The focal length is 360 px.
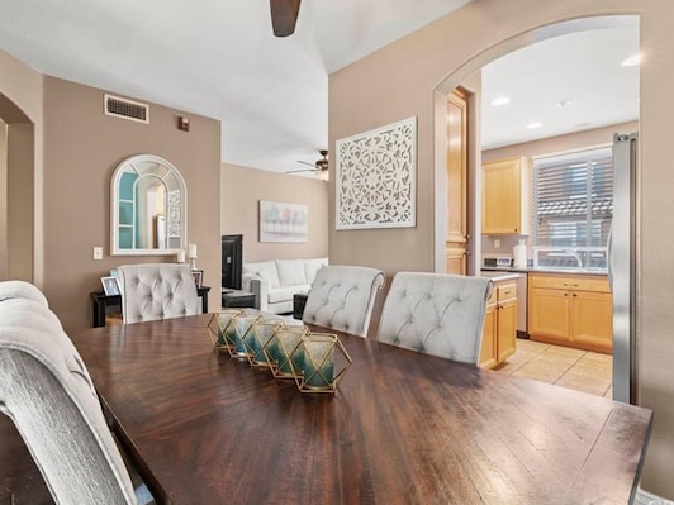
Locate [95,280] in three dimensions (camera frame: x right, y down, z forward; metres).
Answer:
(-2.34, 0.27, 3.36)

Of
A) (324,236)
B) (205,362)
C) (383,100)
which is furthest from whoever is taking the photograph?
(324,236)

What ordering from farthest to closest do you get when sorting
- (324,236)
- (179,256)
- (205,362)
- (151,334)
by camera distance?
(324,236) → (179,256) → (151,334) → (205,362)

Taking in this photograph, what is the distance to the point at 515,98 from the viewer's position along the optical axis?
364cm

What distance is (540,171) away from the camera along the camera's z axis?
17.3 feet

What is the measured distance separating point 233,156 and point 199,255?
7.64 feet

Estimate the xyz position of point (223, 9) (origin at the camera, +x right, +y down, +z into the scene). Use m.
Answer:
(-0.73, -1.55, 2.25)

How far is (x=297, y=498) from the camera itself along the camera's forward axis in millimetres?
609

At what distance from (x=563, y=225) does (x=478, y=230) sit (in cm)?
276

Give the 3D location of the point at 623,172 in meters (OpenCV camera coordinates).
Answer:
(1.42, -0.40, 1.93)

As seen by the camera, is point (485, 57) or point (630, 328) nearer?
point (630, 328)

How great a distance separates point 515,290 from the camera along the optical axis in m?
3.81

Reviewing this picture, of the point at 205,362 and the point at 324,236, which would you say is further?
the point at 324,236

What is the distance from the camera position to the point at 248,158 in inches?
235

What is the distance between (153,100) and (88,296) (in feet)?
6.81

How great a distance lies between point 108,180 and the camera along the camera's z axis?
3.41m

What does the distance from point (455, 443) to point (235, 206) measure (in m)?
5.91

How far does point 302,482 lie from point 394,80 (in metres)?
2.72

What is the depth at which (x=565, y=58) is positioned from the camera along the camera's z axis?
2.95m

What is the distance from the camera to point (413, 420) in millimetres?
903

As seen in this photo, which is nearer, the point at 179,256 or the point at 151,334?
the point at 151,334

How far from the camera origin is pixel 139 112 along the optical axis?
3607 mm

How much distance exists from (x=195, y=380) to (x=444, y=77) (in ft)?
7.63
